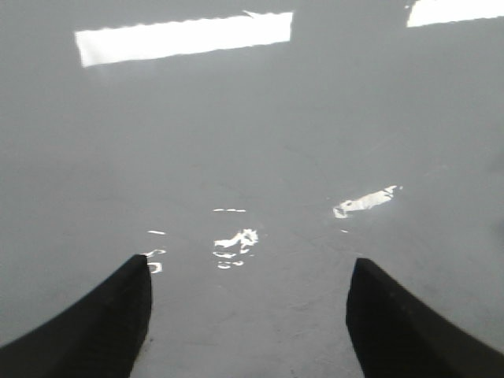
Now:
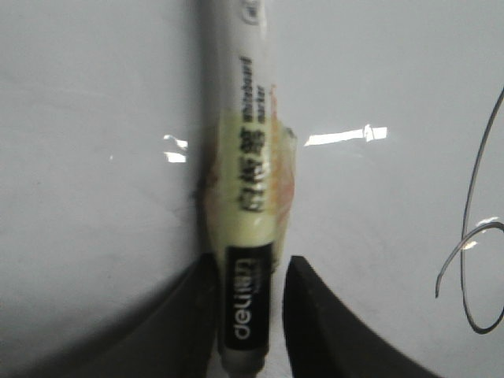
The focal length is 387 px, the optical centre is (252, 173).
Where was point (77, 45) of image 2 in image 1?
[252, 173]
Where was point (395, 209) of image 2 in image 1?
[428, 228]
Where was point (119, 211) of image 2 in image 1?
[282, 251]
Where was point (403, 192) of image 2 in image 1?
[430, 217]
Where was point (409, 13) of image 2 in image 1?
[403, 117]
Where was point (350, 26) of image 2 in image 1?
[373, 132]
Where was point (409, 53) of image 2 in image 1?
[409, 137]
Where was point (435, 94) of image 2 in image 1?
[431, 156]
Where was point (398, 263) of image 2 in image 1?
[441, 262]
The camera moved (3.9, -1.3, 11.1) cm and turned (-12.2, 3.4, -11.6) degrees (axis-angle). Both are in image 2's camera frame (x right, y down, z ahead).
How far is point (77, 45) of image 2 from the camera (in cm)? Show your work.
Same point in image 1: (252, 173)
Lens distortion: small
Without the rotation = (252, 173) rotated by (12.2, -3.4, 11.6) degrees = (237, 87)
Parallax in x = 237 - 77 = 160 px
Pixels from centre = 237 - 252 = -15 px
Depth = (focal length · move right - pixels from centre · move ahead) / parallax = (387 · 3.9 - (-15) · 11.1) / 160 = (1509.3 - (-166.5)) / 160 = 1675.8 / 160 = 10.5 cm
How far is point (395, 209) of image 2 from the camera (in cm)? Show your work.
Same point in image 1: (428, 228)
Lens distortion: small
Without the rotation = (428, 228) rotated by (12.2, -3.4, 11.6) degrees = (393, 176)
Parallax in y = 176 - 209 = -33 px
Pixels from centre = 176 - 173 = 3 px
Depth = (focal length · move down - pixels from centre · move ahead) / parallax = (387 · (-1.3) - 3 · 11.1) / (-33) = (-503.1 - 33.3) / (-33) = -536.4 / (-33) = 16.3 cm
